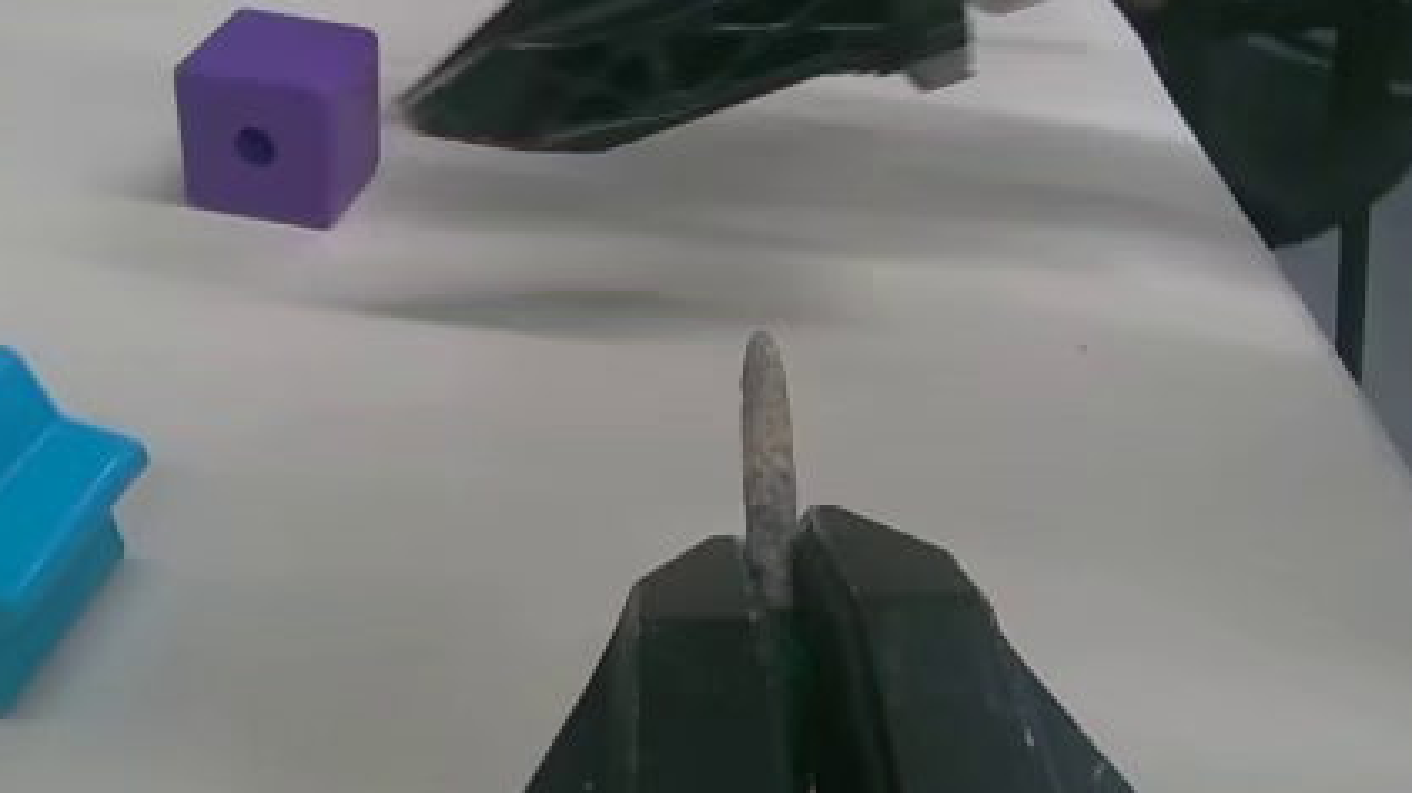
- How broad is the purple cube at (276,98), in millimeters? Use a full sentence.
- The true width of the purple cube at (276,98) is 34 mm.
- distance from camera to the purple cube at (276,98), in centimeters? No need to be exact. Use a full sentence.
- In camera coordinates, the purple cube at (276,98) has a depth of 21 cm.
